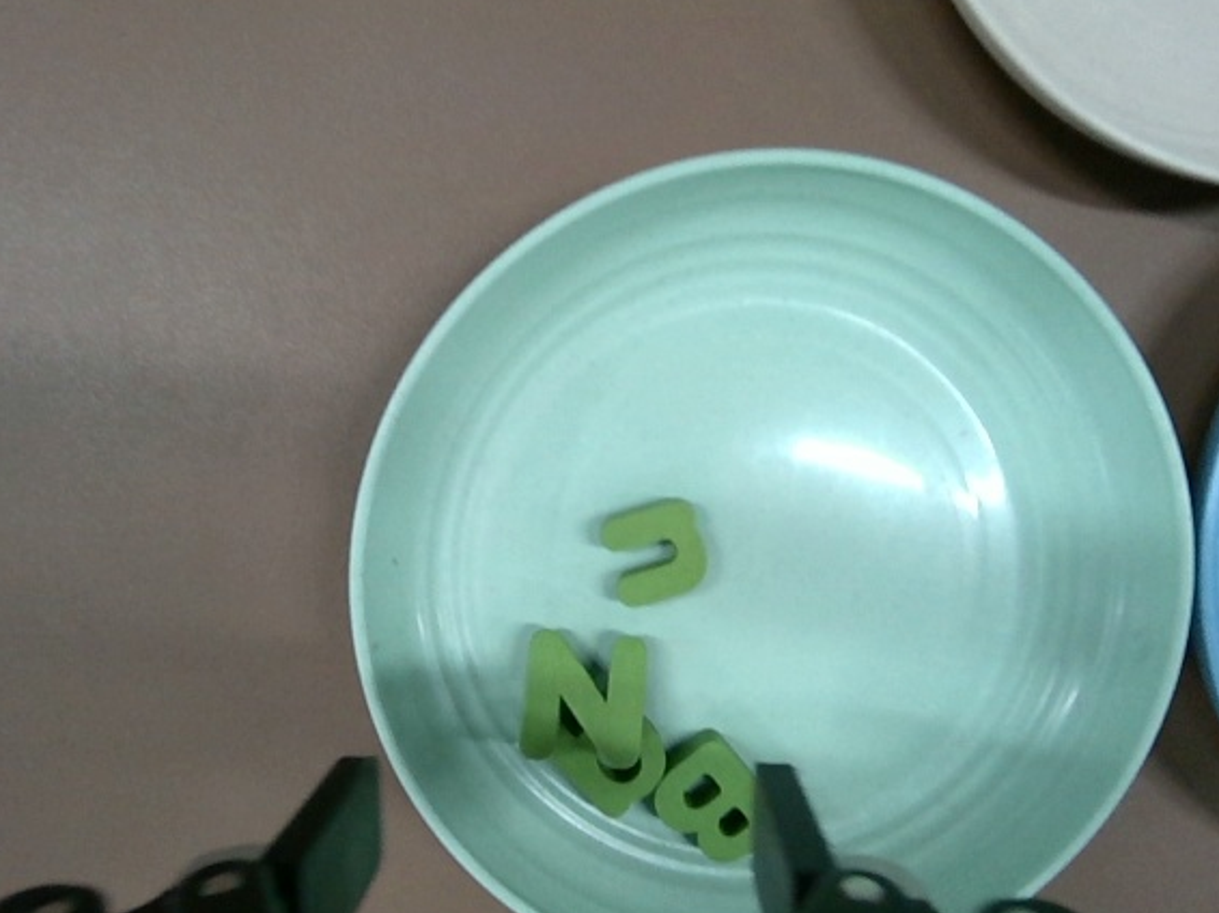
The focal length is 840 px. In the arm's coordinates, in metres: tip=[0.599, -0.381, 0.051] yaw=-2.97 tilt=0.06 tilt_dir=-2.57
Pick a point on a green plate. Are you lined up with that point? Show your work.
Green plate: pixel (909, 429)
Spot straight below the gripper: (567, 740)
Offset right in the picture ≈ 0.089 m
Offset up in the picture ≈ 0.076 m
Picture right, in the arm's axes = (cos(yaw), sin(yaw)) = (cos(-2.97), sin(-2.97)) = (-0.985, -0.171)
Picture up, in the arm's axes = (-sin(yaw), cos(yaw)) = (0.171, -0.985)
Move = offset right × picture right + offset up × picture up = 0.089 × (-0.985, -0.171) + 0.076 × (0.171, -0.985) = (-0.075, -0.090) m
Goal = tip + move = (0.599, -0.381) + (-0.075, -0.090) = (0.524, -0.471) m
Distance to move = √((-0.075)² + (-0.090)²) = 0.117 m
Lined up (within 0.02 m)? 0.117 ≥ 0.02, so no
